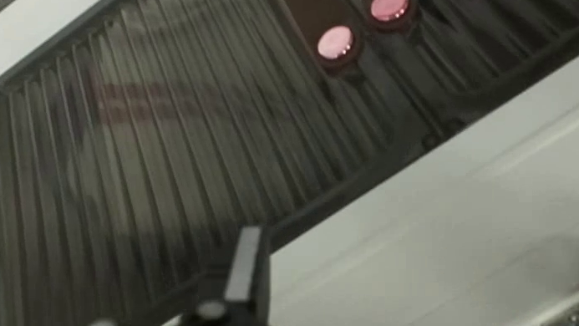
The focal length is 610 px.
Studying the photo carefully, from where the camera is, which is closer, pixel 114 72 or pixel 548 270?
pixel 548 270

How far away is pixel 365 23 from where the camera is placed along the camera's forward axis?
242mm

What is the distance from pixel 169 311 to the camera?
0.737ft

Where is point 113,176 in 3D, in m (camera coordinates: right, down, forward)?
(-0.078, 0.006, 0.277)

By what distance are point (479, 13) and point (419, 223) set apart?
0.273ft

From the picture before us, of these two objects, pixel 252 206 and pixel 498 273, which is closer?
pixel 498 273

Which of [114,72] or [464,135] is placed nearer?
[464,135]

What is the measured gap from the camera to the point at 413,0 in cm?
23.5

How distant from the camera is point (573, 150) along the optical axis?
17.7 centimetres

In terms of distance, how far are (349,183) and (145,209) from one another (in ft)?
0.302

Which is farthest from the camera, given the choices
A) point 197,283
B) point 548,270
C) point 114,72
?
point 114,72

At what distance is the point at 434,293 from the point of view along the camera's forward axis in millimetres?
178

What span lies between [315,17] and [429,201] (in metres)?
0.104

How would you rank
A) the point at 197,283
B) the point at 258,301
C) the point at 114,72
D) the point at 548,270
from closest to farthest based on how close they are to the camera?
the point at 258,301
the point at 548,270
the point at 197,283
the point at 114,72

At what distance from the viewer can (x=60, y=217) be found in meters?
0.280

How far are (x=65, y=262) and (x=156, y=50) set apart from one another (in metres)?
0.110

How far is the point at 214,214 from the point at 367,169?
0.064 metres

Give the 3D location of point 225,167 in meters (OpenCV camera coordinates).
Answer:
(-0.025, 0.002, 0.246)

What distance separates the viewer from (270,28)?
10.70 inches

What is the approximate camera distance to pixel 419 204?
0.193 meters

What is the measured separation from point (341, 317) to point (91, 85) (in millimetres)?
195

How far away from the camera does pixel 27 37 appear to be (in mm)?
371

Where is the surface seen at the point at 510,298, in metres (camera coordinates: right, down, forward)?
(0.062, 0.038, 0.166)
